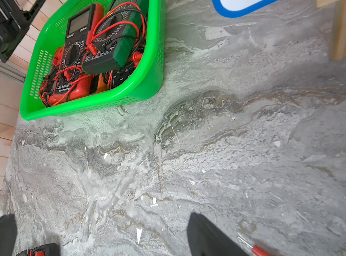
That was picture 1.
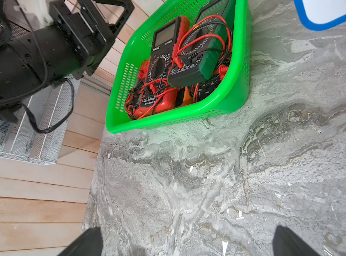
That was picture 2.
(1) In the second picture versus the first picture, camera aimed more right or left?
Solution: left
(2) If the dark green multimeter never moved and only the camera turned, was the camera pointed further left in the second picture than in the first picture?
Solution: yes
